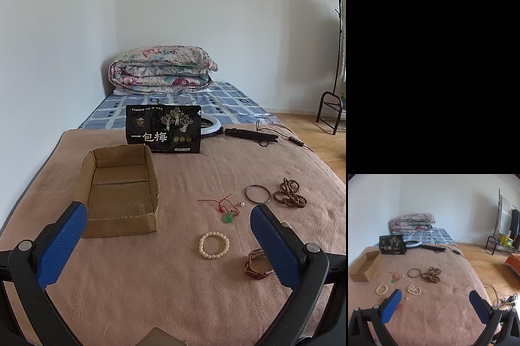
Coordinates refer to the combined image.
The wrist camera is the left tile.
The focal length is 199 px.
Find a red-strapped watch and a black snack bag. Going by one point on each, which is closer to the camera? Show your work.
Red-strapped watch: pixel (257, 265), depth ≈ 28.6 cm
Black snack bag: pixel (163, 133), depth ≈ 61.6 cm
Comparison: 28.6 < 61.6
Answer: red-strapped watch
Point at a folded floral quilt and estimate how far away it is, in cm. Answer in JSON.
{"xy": [162, 69], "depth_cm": 126.6}
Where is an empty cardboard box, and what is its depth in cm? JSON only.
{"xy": [119, 191], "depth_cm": 47.0}
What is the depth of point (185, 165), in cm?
57.0
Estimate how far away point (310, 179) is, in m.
0.478
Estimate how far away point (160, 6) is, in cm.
142.1
